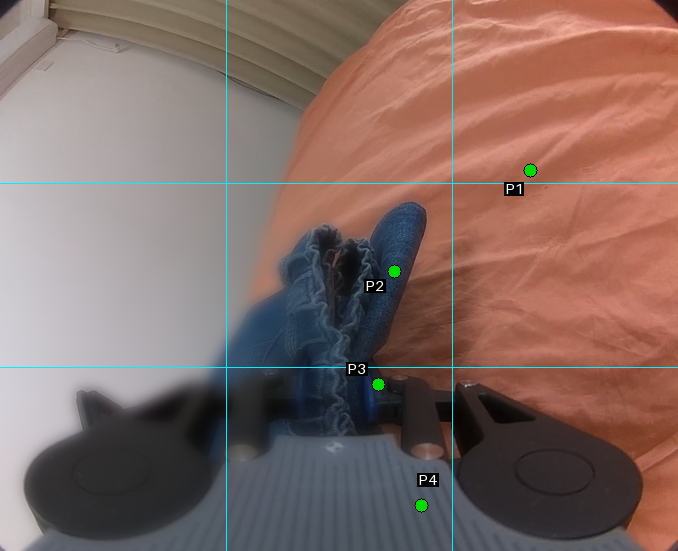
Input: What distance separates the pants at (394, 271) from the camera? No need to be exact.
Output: 0.14 m
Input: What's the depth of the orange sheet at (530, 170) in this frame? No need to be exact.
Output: 0.19 m
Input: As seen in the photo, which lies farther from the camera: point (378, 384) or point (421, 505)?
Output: point (378, 384)
